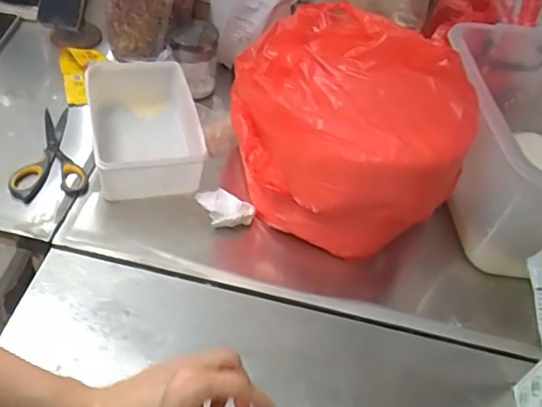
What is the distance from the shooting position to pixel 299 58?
0.657m

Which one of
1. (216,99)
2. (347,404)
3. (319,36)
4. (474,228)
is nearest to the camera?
(347,404)

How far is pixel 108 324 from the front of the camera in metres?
0.593

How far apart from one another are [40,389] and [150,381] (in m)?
0.077

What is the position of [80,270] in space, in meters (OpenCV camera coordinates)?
(-0.230, 0.081, 0.636)

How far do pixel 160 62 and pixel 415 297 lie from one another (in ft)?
1.639

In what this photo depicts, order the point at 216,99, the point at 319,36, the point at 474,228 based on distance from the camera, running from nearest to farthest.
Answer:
1. the point at 319,36
2. the point at 474,228
3. the point at 216,99

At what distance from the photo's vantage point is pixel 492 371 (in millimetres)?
655

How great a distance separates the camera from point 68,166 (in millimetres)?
731

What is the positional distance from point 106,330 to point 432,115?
44.3cm

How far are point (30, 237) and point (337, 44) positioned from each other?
1.478ft

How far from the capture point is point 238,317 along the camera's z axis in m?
0.631

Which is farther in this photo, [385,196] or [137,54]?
[137,54]

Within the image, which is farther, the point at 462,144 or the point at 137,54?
the point at 137,54

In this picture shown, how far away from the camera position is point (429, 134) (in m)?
0.627

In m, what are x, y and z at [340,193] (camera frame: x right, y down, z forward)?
(0.080, -0.012, 0.630)

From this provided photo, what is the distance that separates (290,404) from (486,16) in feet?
2.298

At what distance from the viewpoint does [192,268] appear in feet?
2.136

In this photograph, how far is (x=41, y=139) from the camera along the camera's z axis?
74.9 cm

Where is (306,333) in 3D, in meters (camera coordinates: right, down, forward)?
(0.040, 0.148, 0.629)

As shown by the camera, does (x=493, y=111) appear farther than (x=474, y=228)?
No

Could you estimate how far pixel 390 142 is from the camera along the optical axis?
0.620 meters

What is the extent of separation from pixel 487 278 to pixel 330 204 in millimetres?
252
